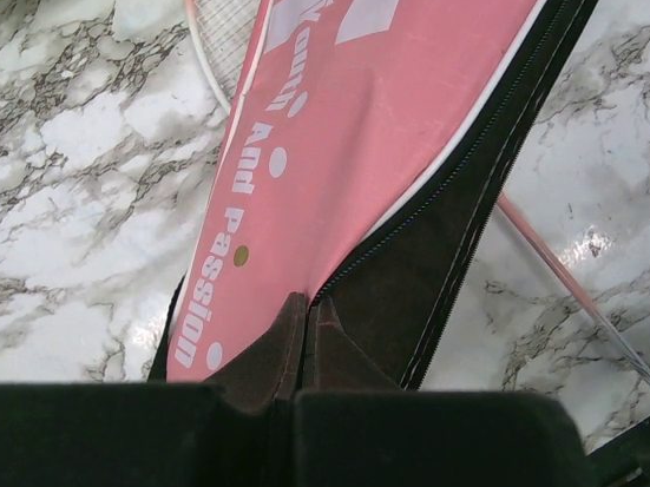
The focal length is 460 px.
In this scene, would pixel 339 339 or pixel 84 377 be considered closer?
pixel 339 339

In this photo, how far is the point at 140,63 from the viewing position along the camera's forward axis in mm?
311

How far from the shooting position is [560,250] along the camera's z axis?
294 millimetres

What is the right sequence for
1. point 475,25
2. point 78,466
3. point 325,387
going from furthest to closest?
point 475,25 → point 325,387 → point 78,466

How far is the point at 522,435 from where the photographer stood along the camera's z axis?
0.103ft

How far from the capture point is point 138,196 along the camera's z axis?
0.309m

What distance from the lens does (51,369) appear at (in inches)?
12.22

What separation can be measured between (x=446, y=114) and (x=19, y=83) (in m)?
0.307

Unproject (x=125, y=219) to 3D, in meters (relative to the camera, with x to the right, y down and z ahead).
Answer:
(-0.133, -0.016, 0.309)

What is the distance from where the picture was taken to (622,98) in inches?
11.57

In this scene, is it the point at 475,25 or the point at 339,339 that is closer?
the point at 339,339

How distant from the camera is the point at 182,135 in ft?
1.012

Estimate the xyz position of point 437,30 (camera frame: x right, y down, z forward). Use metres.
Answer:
(0.038, -0.072, 0.155)

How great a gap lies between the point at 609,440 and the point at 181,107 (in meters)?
0.354

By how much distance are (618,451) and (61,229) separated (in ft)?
1.297

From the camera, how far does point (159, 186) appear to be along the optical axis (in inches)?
12.15

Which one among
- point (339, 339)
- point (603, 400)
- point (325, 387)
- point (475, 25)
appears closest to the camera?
point (325, 387)

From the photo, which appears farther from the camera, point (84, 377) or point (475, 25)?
point (84, 377)

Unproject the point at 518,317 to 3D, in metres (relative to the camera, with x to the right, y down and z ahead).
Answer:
(0.125, 0.048, 0.295)

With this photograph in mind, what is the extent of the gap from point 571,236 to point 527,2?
187 mm

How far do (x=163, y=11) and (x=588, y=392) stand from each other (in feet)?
1.234

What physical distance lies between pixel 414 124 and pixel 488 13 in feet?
0.148

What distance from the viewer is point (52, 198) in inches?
12.29
